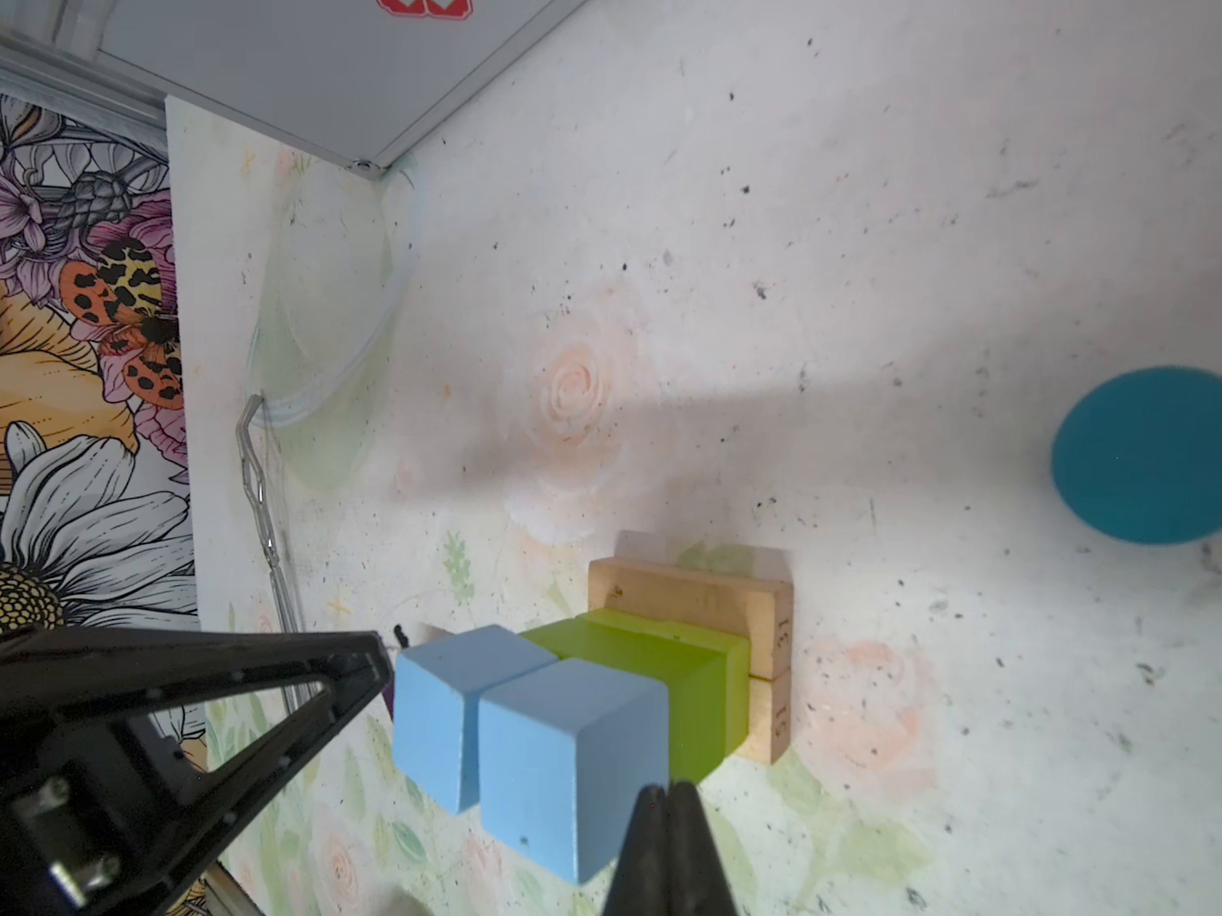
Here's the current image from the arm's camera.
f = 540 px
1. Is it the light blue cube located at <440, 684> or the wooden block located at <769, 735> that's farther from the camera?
The wooden block.
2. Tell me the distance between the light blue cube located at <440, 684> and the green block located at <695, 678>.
Around 6.1cm.
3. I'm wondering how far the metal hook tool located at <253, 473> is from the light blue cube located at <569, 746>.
Somewhere around 39.7cm.
